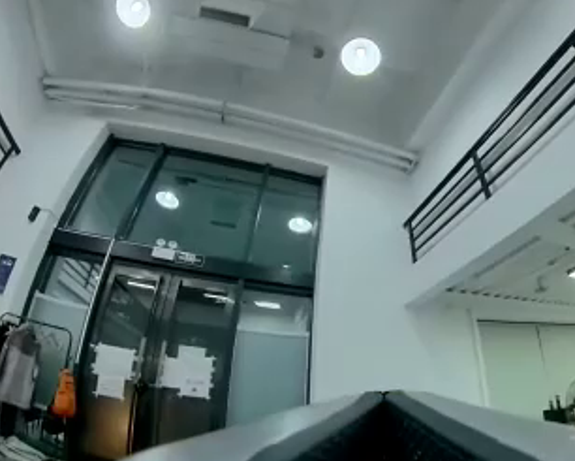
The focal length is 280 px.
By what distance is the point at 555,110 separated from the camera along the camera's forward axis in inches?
66.70

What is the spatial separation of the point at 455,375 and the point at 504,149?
115.49 inches

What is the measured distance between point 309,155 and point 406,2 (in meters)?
2.795

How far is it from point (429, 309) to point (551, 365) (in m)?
2.801

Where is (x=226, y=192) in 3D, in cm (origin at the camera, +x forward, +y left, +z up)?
(443.6, 92.5, 56.4)

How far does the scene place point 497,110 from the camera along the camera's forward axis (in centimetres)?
254.5

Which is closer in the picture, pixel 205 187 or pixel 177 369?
pixel 177 369

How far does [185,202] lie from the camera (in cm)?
427.6

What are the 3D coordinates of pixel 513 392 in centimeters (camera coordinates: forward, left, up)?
(292.3, -321.6, -246.1)

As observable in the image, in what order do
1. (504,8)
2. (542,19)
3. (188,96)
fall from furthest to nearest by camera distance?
(188,96) > (504,8) > (542,19)

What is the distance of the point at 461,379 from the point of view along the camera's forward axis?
2.993 meters

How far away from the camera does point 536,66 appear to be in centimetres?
197.6

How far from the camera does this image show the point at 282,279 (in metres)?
3.719

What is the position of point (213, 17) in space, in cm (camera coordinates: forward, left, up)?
(308.2, 100.9, 247.4)

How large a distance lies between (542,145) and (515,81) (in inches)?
41.54

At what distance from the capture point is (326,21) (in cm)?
392.7

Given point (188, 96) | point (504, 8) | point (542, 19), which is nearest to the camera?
point (542, 19)

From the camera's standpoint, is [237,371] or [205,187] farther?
[205,187]

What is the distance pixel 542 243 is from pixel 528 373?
8.547ft

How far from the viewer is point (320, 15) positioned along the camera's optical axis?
387.3cm

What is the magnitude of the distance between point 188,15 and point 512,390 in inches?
280.08

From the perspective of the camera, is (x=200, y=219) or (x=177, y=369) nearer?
(x=177, y=369)

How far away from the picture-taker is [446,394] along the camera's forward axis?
2.875 meters
